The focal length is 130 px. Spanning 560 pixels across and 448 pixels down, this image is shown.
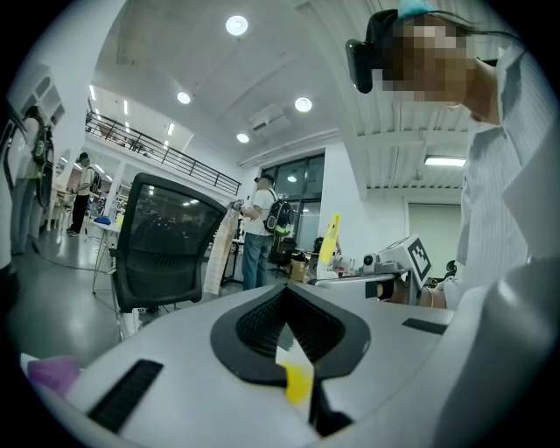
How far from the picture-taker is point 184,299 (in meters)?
0.54

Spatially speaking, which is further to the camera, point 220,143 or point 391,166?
point 220,143

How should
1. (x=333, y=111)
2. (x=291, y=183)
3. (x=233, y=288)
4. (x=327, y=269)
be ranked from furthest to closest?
(x=291, y=183), (x=233, y=288), (x=333, y=111), (x=327, y=269)

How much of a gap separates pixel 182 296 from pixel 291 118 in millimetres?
5352

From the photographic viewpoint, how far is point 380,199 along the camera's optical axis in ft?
9.47

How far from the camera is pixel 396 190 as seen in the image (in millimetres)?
2657

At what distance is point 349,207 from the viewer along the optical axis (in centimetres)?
328.7

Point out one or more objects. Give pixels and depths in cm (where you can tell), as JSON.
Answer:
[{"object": "purple cloth", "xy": [52, 375]}, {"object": "office chair", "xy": [167, 249], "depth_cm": 51.6}, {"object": "cup", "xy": [297, 379]}]

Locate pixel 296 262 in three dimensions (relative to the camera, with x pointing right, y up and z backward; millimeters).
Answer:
(386, -1032, -3175)

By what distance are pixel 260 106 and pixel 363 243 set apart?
5276 mm

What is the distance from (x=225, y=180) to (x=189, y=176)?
1695 millimetres

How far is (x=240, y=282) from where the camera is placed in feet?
6.96

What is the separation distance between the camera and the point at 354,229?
3.11m

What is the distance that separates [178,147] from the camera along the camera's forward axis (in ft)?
13.66

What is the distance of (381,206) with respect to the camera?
2.83m

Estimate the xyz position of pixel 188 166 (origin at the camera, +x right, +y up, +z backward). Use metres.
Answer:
(-3.737, 2.199, -4.482)

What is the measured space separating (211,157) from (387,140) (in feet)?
20.45

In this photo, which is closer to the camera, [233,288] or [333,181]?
[233,288]
